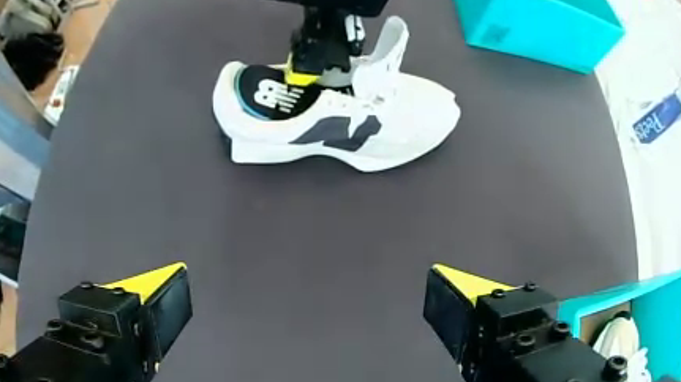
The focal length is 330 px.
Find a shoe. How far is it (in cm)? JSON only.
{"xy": [384, 120], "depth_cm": 35.0}
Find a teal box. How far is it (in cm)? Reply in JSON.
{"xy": [569, 29], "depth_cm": 39.6}
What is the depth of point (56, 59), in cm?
139.6
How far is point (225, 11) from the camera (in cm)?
50.3
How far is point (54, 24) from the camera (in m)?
1.460
